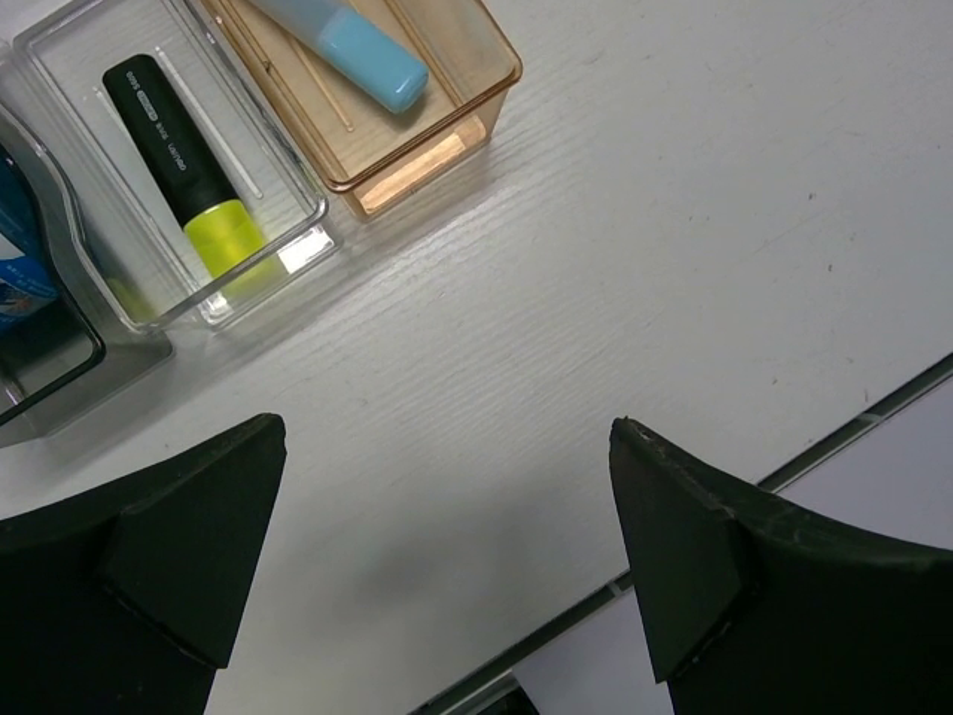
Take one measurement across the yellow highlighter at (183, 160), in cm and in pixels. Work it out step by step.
True span ~ 2.6 cm
Endpoints: (154, 178), (208, 147)
Span in the image = sqrt((208 - 154)**2 + (178 - 147)**2) = 62 px
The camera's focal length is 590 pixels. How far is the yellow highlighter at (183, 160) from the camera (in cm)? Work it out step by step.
Depth = focal length * true span / span in the image = 590 * 2.6 / 62 = 24.7 cm
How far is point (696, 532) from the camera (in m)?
0.09
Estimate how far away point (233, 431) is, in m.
0.13
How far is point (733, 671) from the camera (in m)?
0.08
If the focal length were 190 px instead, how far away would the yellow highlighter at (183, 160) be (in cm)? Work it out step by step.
Depth = focal length * true span / span in the image = 190 * 2.6 / 62 = 8.0 cm
